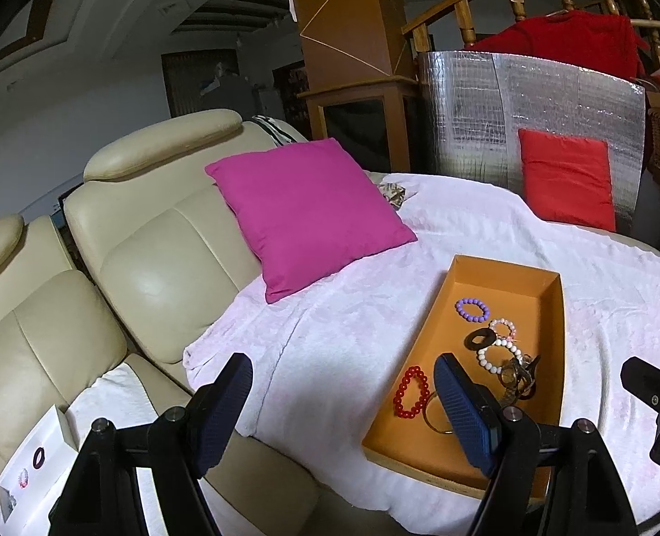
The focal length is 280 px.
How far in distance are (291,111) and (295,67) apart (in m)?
0.82

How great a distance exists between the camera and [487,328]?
370mm

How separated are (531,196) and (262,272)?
0.92 metres

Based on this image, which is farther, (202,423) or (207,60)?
(207,60)

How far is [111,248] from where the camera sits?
0.51 m

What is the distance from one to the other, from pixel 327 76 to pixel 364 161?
409mm

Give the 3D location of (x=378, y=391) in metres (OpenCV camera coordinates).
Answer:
(0.064, 0.167, 0.352)

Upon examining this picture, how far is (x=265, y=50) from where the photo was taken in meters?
3.77

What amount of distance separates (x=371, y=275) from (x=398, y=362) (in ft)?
0.77

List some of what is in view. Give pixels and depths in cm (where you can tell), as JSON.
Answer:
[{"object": "small white box", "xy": [34, 463]}, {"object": "orange tray", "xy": [502, 284], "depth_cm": 43.8}, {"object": "purple bead bracelet", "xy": [471, 309]}, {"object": "red cushion", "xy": [566, 178], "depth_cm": 71.1}, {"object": "cream leather sofa", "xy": [126, 261], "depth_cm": 49.1}, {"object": "magenta cushion", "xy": [305, 211], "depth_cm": 59.8}]

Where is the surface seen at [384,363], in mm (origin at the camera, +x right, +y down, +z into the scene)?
(79, 138, 386)

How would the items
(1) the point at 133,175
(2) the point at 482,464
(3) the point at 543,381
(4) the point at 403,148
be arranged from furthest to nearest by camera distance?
(4) the point at 403,148 > (1) the point at 133,175 > (3) the point at 543,381 > (2) the point at 482,464

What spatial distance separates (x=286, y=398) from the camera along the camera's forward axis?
384 millimetres

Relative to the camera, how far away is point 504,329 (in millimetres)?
369

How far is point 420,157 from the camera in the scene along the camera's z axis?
1.12 metres

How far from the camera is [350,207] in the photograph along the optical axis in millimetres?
639

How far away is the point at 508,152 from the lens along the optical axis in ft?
3.07

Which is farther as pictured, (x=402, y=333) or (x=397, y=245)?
(x=397, y=245)
